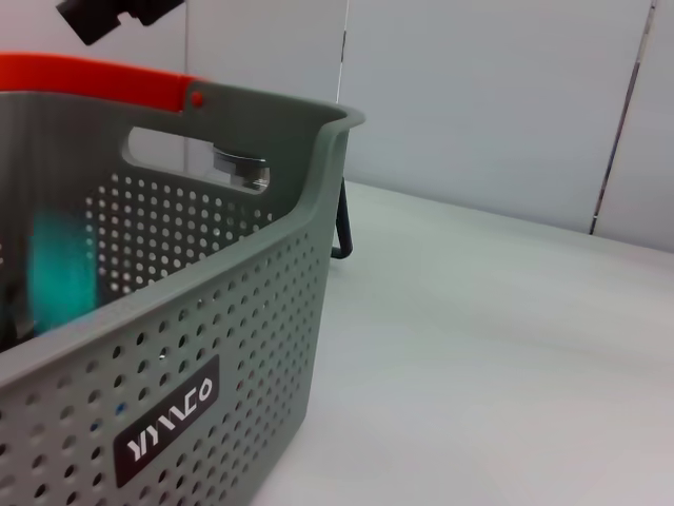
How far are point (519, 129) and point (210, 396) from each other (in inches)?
27.57

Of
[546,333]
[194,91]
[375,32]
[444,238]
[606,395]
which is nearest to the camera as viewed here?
[194,91]

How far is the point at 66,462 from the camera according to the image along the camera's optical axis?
0.19m

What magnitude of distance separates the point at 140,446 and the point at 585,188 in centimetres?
75.0

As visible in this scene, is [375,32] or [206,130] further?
[375,32]

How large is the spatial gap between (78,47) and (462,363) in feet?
1.21

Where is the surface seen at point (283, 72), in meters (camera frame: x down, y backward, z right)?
(-0.269, -0.936, -0.067)

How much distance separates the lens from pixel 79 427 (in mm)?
188

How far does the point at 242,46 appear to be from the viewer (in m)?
0.95

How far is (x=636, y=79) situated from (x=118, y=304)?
2.503 ft

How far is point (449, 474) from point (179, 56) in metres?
0.42

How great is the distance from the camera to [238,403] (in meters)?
0.28

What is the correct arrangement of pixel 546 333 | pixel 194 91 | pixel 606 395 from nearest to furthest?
pixel 194 91
pixel 606 395
pixel 546 333

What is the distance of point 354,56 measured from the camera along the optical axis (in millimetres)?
903

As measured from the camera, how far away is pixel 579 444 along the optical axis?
0.41 metres

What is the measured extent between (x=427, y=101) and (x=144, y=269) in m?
0.55

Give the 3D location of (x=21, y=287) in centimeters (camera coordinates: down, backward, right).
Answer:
(1.6, -34.5, -16.4)

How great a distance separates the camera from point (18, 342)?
0.34 m

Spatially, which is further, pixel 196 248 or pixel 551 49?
pixel 551 49

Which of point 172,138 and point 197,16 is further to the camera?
point 197,16

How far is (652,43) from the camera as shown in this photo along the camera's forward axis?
2.488 ft

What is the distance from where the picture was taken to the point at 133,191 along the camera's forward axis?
0.44 m

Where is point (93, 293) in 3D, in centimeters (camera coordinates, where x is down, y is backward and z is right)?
(2.6, -46.8, -17.2)
